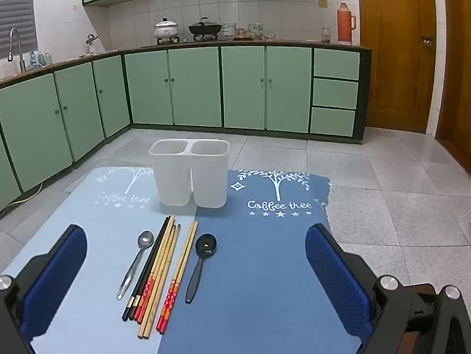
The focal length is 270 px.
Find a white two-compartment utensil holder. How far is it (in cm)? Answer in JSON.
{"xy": [179, 160], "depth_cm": 49.5}
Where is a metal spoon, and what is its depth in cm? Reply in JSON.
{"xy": [146, 238], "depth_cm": 45.3}
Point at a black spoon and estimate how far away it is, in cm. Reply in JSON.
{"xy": [206, 244], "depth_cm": 42.5}
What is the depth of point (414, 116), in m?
2.040
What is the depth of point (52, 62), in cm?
212.7
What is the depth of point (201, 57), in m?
2.078
